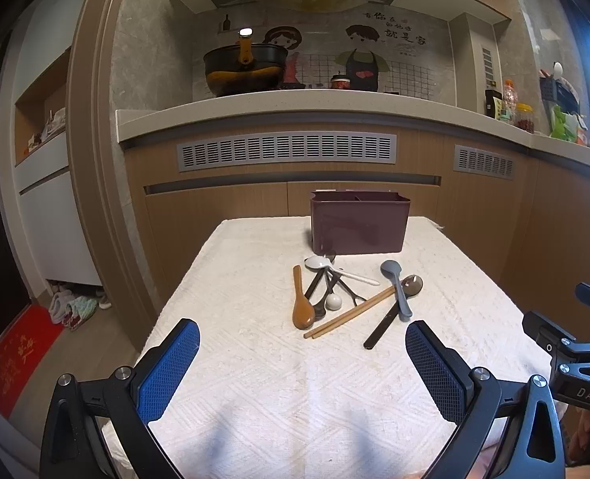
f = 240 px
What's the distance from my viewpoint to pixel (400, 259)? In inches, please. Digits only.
16.7
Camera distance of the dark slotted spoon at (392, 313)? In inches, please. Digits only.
11.5
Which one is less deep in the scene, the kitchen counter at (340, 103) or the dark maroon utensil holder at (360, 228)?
dark maroon utensil holder
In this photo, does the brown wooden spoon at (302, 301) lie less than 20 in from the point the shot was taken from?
Yes.
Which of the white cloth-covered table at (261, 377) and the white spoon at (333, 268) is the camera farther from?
white spoon
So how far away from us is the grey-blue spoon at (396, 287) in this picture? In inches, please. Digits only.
13.0
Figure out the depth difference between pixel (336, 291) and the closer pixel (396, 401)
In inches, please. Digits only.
6.7
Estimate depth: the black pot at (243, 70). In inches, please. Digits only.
24.8
